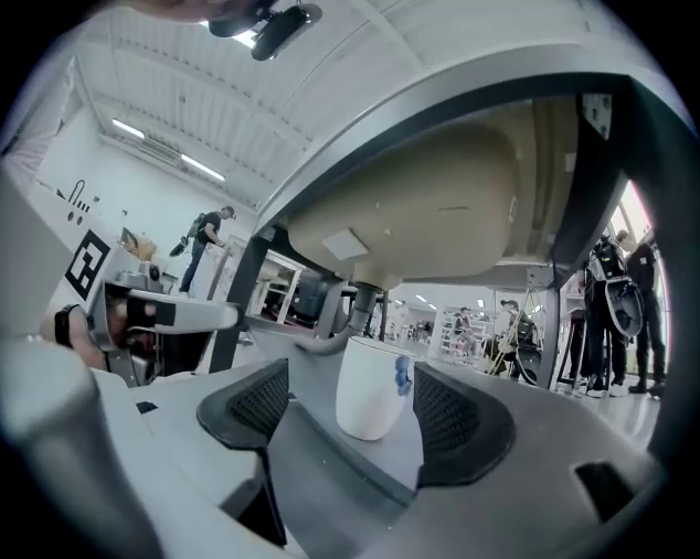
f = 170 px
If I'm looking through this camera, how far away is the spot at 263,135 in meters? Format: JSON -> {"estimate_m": 2.10}
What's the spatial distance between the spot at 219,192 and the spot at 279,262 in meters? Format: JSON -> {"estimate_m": 4.53}
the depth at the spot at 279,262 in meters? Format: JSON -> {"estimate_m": 0.92}
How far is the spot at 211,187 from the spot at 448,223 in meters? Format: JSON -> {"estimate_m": 5.39}
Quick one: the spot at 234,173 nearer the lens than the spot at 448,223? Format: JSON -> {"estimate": false}
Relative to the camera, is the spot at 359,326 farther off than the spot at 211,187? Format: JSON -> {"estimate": false}
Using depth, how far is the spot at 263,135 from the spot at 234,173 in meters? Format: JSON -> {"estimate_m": 1.33}
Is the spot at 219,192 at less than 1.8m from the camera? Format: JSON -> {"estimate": false}
